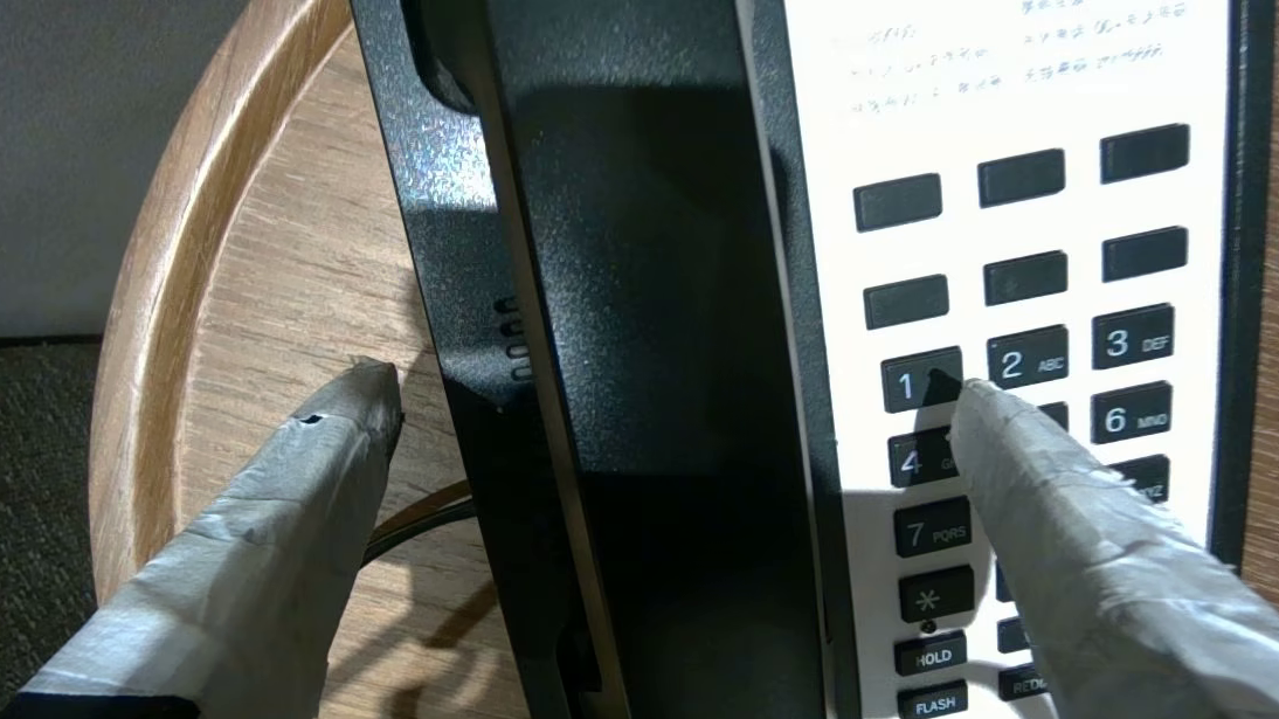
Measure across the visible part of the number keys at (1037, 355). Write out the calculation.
Real size ≈ 1.4 cm
Edges: (989, 366), (1067, 349)
Size in pixels = √((1067 − 989)² + (366 − 349)²) = 80 px
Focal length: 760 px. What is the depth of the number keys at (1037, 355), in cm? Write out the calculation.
Depth = focal length × real size / size in pixels = 760 × 1.4 / 80 = 13.3 cm
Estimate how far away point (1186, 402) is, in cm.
14.2
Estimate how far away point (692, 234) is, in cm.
10.0
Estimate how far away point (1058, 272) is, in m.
0.133
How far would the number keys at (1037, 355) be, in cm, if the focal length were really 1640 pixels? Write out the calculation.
Depth = focal length × real size / size in pixels = 1640 × 1.4 / 80 = 28.7 cm
